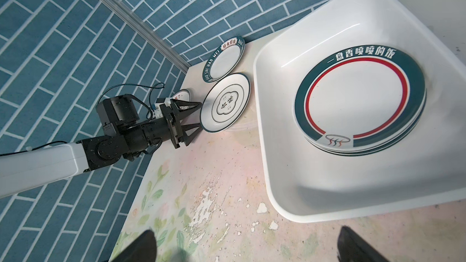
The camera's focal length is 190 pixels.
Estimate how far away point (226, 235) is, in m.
0.362
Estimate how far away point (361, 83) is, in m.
0.309
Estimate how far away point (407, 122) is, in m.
0.236
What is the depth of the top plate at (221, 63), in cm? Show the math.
Actual size ≈ 18.1 cm
Opposite edges: (205, 81), (242, 38)
Size in pixels = √((242 − 205)² + (81 − 38)²) = 57 px
Distance from the camera = focal length × actual size / size in pixels = 190 × 18.1 / 57 = 60.3 cm
